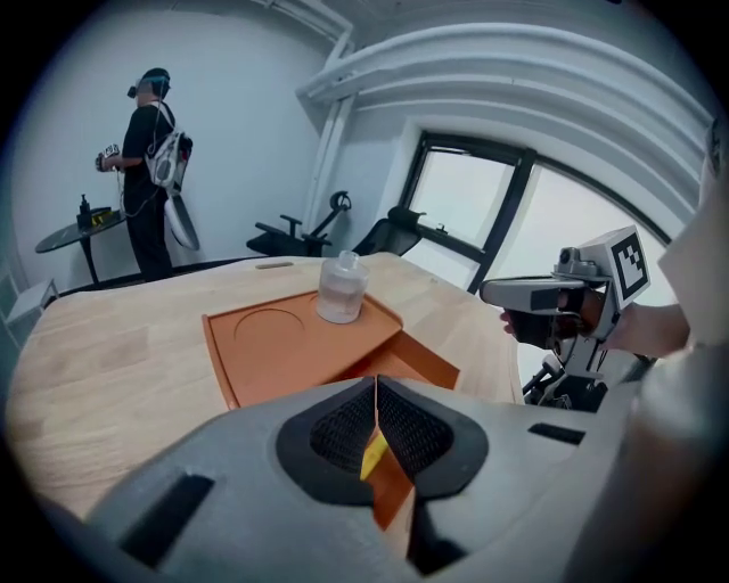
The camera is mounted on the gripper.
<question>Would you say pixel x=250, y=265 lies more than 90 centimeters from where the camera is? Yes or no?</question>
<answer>no</answer>
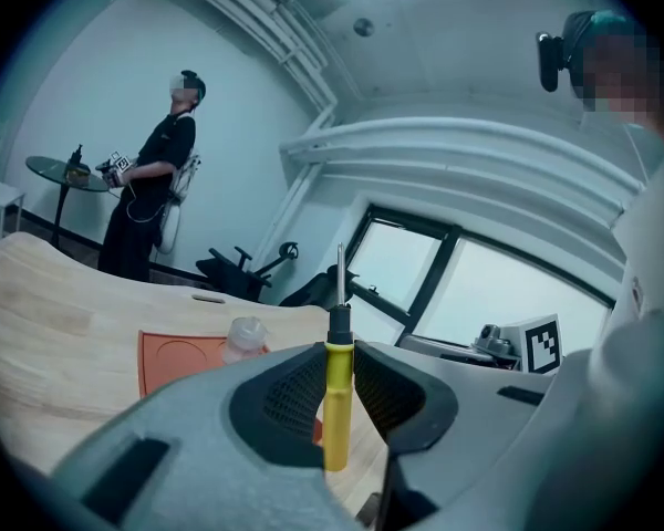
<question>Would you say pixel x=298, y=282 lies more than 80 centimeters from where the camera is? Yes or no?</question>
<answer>yes</answer>
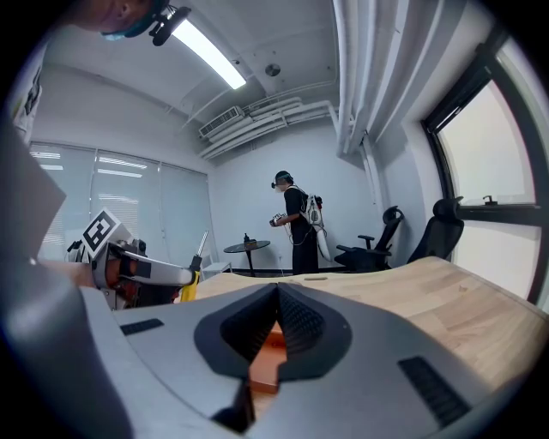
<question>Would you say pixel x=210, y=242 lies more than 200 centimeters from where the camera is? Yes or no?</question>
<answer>yes</answer>
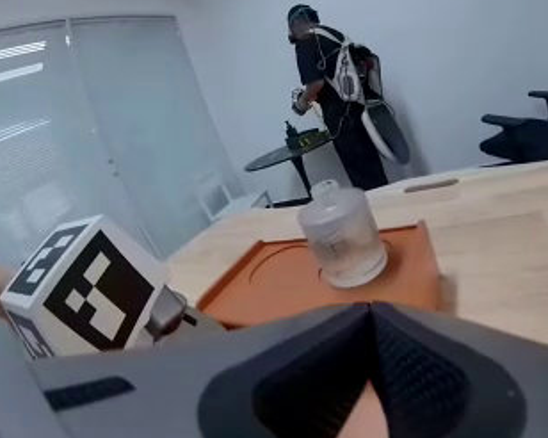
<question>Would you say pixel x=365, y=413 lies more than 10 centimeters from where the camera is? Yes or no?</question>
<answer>yes</answer>
